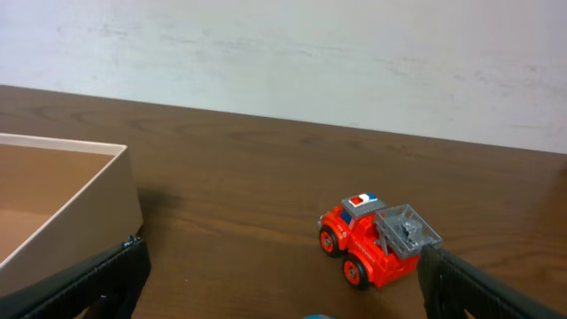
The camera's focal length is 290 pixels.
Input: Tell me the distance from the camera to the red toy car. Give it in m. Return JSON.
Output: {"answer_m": 0.25}
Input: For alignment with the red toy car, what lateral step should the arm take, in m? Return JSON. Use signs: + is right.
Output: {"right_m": 0.09}
